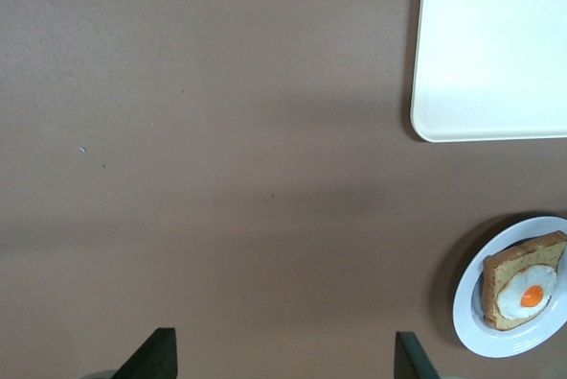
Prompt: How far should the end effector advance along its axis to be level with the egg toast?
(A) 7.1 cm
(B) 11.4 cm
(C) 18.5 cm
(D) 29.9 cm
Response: D

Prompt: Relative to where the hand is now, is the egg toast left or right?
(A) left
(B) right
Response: B

